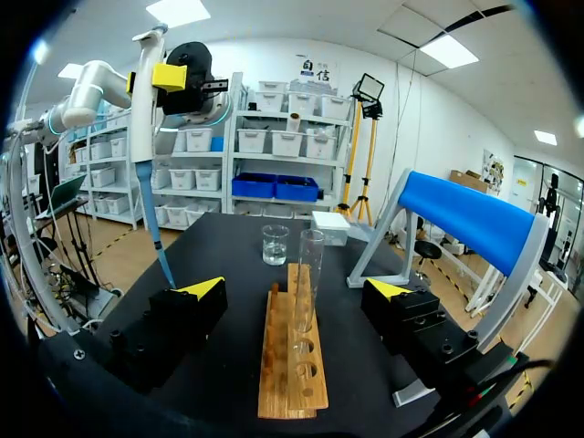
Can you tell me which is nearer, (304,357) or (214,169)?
(304,357)

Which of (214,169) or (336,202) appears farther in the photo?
(214,169)

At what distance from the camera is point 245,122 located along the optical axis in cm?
201.9

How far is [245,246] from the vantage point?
52.5 cm

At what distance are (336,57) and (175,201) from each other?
2.790m

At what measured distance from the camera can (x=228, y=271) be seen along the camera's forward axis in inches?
16.11

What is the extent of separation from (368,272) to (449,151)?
127.37 inches

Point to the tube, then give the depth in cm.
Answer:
[308,274], 16.4 cm

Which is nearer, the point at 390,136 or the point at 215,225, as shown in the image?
the point at 215,225

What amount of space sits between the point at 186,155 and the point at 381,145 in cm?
235.0

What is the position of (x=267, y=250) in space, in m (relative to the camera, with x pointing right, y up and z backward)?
(-0.067, -0.087, -0.449)

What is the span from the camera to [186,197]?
2166mm

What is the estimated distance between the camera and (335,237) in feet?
1.884

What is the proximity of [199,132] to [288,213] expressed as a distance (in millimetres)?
1296

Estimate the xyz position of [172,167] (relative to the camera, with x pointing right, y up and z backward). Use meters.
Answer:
(-1.648, 0.622, -2.148)

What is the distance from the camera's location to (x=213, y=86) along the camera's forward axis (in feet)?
0.600

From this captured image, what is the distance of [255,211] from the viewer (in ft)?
7.149

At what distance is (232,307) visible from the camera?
307mm
